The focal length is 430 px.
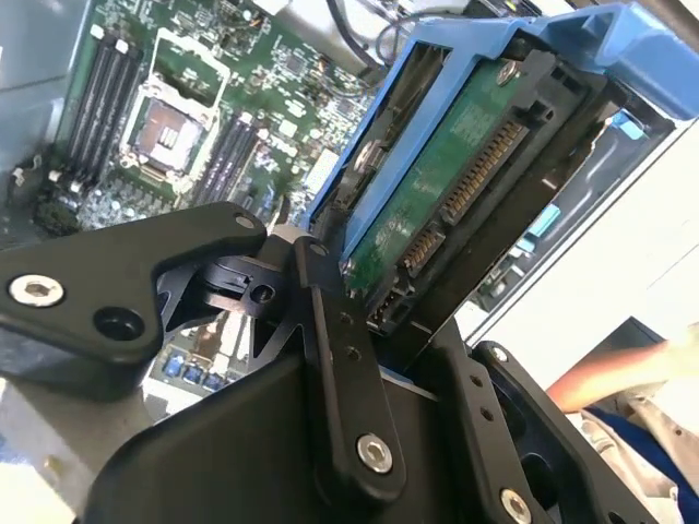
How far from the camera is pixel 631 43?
7.3cm

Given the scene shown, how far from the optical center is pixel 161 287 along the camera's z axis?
0.298 feet

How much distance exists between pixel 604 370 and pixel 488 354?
37.01 inches

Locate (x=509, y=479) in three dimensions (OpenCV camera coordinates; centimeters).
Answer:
(2.8, 3.8, 7.5)

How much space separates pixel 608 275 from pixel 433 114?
559mm

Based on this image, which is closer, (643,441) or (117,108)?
(117,108)

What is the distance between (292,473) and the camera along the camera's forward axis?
65 mm

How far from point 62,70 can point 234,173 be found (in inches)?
6.67

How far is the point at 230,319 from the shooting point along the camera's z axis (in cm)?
49.6

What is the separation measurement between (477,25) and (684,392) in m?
1.352

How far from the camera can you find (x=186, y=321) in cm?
10.2

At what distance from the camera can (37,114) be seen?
1.233ft

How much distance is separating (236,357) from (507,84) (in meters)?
0.415

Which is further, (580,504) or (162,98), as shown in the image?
(162,98)

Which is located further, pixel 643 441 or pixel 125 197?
pixel 643 441

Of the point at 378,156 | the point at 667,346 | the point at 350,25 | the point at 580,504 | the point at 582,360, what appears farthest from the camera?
the point at 582,360

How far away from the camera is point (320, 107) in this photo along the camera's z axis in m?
0.416

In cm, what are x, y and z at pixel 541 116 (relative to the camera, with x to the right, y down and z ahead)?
(3.9, -2.9, 8.7)

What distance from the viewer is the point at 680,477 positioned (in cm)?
90.3

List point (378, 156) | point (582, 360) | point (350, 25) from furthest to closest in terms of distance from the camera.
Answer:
point (582, 360) > point (350, 25) > point (378, 156)

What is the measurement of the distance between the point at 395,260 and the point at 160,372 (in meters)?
0.358

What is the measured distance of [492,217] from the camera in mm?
97

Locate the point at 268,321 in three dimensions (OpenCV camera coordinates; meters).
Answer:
(-0.021, 0.016, 0.114)
